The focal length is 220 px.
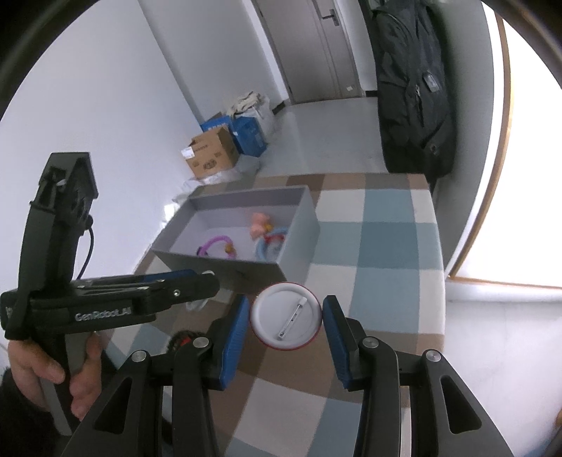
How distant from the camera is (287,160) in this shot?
1289 millimetres

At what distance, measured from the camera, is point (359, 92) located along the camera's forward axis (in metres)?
1.824

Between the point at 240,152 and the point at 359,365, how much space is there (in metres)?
1.432

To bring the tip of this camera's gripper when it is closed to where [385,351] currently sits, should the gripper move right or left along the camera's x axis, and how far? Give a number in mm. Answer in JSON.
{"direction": "right", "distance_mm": 35}

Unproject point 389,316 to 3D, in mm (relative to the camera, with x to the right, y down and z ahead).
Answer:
(87, 62, 164)

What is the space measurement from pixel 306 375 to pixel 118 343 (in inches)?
10.98

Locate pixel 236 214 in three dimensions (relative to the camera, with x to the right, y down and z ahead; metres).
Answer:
(-0.067, -0.040, 0.282)

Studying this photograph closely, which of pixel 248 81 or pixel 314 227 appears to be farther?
pixel 248 81

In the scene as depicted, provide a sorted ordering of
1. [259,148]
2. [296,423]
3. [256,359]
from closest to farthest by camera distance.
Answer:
[296,423] < [256,359] < [259,148]

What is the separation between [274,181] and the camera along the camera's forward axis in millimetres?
361

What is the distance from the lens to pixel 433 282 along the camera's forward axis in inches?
6.53

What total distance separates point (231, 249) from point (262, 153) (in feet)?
4.460

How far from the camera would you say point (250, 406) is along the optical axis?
0.476 ft

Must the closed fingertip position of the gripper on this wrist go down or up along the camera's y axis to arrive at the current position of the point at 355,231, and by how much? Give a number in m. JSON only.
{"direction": "up", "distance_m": 0.051}

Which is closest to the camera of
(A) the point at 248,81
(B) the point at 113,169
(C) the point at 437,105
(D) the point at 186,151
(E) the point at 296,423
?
(E) the point at 296,423

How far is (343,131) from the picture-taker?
137.4cm

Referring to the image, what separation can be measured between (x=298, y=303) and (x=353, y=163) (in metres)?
1.111

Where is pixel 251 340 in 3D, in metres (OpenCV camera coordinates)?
(-0.033, 0.091, 0.189)

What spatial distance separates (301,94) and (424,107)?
2.335 m

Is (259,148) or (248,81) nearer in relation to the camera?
(259,148)

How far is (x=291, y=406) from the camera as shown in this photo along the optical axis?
0.139 meters

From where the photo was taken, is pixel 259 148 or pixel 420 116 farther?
pixel 259 148

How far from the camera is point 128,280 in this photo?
152 millimetres

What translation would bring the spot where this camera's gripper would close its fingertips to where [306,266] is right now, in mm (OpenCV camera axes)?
(18, -14, 85)

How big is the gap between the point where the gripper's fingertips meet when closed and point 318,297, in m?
0.077

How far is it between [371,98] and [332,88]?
17.79 inches

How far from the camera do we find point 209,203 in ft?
0.923
